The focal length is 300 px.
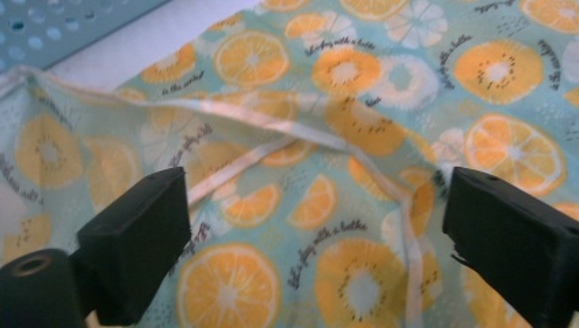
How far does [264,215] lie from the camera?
164 millimetres

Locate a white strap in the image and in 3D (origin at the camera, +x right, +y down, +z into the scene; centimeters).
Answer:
[265, 151], at (-1.4, -0.8, 18.2)

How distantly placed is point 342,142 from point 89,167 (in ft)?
0.538

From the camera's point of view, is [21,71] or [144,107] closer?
[144,107]

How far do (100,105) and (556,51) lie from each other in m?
0.297

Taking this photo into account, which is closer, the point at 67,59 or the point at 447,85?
the point at 447,85

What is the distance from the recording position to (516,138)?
0.545 feet

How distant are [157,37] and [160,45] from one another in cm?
1.1

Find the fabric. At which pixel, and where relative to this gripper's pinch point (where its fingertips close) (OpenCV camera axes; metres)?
(328, 226), offset (0.012, 0.027, 0.045)

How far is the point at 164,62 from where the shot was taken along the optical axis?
0.221 m

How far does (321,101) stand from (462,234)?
111 millimetres

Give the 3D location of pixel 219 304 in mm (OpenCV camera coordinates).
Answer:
(-34, 68, 143)

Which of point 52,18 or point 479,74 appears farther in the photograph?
point 52,18

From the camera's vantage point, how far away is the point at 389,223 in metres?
0.155

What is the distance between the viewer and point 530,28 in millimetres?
189

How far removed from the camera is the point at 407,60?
0.654 feet

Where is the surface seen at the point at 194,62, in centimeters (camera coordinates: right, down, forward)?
(-6.9, -7.4, 21.7)

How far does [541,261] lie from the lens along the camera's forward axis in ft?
0.210

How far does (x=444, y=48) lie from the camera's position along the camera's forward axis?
0.655ft
